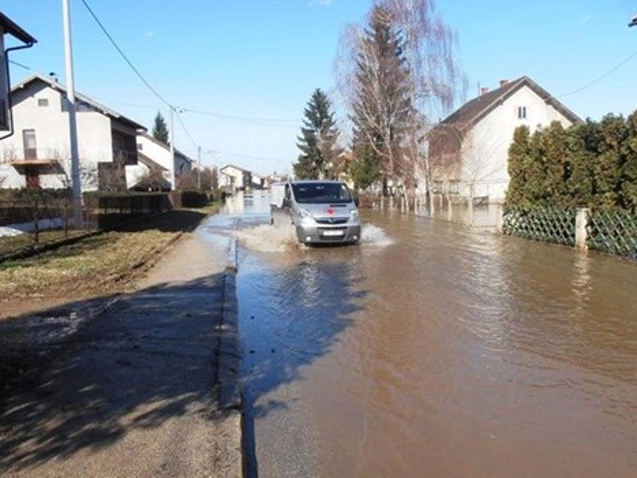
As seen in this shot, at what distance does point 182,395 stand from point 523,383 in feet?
10.2

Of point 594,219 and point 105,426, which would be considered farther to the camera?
point 594,219

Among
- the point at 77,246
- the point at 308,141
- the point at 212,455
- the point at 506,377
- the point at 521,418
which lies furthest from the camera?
the point at 308,141

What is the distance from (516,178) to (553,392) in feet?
49.1

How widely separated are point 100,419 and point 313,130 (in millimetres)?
72658

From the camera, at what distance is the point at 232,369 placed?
5747 millimetres

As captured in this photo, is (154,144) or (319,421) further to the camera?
(154,144)

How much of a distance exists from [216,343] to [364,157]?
44.4 meters

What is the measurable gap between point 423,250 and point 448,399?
11.2 meters

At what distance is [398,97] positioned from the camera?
37348mm

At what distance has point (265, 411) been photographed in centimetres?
501

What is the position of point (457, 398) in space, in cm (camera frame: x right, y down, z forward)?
(123, 141, 510)

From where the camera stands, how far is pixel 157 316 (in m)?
7.88

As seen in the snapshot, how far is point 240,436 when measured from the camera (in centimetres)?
415

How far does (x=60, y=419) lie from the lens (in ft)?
14.5

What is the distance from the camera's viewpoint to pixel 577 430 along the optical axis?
4.39 m

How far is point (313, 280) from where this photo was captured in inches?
450

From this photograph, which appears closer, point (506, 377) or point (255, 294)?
point (506, 377)

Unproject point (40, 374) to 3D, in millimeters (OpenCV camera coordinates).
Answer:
(-2580, 1259, 5430)

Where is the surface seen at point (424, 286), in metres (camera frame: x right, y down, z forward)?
(1.93, 0.85, 10.48)

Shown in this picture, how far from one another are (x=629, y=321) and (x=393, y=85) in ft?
105

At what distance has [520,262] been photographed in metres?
13.2

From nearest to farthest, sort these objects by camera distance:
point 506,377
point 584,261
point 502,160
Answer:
point 506,377
point 584,261
point 502,160
